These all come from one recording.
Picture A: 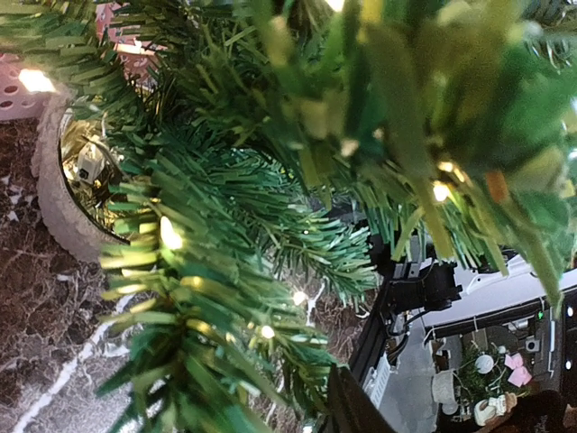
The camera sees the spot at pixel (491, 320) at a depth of 68.7 centimeters.
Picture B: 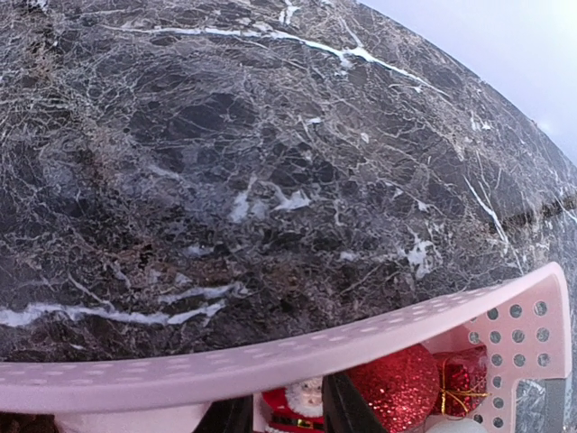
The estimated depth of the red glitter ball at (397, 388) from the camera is 10.6 centimeters.
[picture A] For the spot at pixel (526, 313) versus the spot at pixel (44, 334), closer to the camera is the spot at pixel (44, 334).
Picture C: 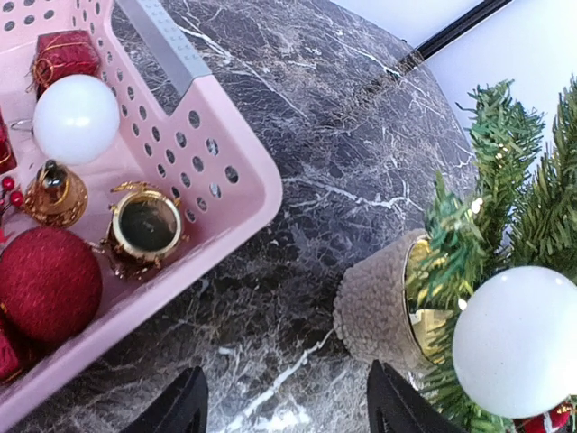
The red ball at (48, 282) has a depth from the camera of 9.0 centimeters.
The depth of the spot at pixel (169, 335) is 15.4 centimeters.
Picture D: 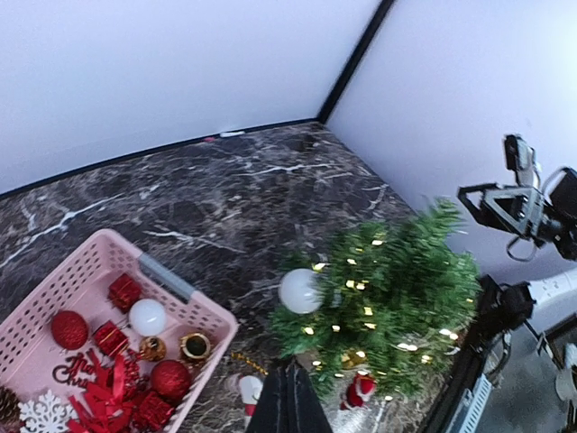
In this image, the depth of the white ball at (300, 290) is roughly 30.4 centimeters.
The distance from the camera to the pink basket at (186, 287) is 34.1 centimeters.
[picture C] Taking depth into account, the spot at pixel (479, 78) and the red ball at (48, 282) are 86.1 centimeters apart.
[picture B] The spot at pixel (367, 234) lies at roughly 17.3 centimeters from the camera.
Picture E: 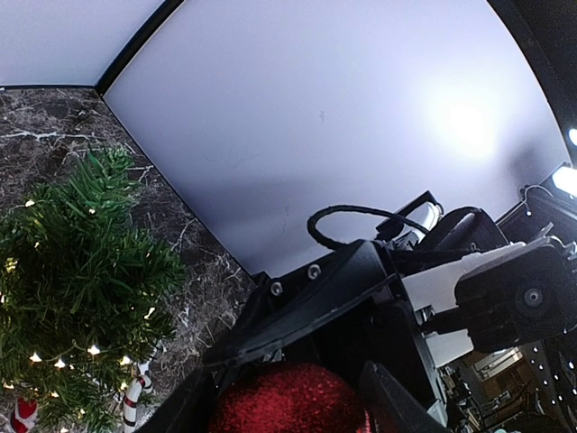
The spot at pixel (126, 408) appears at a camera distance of 19.1 centimeters.
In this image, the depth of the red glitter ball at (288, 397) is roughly 7.1 centimeters.
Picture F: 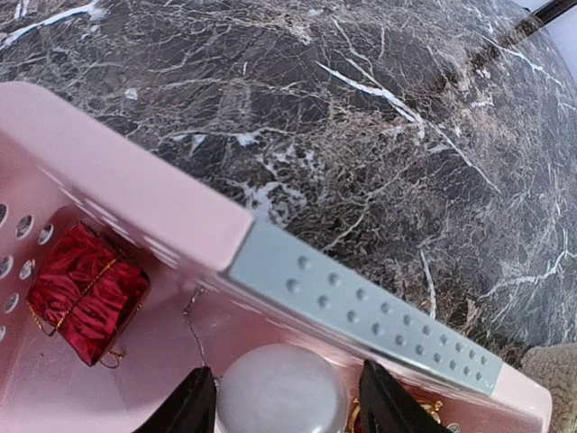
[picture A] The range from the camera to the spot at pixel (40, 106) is 15.4 centimeters.
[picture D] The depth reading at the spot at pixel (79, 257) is 31.5 centimeters.
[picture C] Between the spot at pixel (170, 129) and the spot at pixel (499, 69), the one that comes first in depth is the spot at pixel (170, 129).
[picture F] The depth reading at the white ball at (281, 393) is 8.5 centimeters.
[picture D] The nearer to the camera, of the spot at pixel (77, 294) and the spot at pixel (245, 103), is the spot at pixel (77, 294).
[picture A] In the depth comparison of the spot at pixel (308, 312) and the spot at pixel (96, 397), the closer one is the spot at pixel (96, 397).
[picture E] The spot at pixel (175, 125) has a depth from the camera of 77.1 centimeters.
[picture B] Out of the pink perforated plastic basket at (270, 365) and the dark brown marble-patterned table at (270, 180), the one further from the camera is the dark brown marble-patterned table.
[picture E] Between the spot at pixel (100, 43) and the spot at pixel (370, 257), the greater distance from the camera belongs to the spot at pixel (100, 43).
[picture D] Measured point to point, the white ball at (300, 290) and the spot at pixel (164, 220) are 29.0 centimeters apart.
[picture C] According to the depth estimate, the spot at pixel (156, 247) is 13.3 centimeters from the camera.
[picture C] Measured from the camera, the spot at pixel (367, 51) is 43.7 centimeters away.
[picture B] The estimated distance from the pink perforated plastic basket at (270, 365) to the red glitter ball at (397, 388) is 8.0 centimeters.
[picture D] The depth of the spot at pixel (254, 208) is 58.6 centimeters.
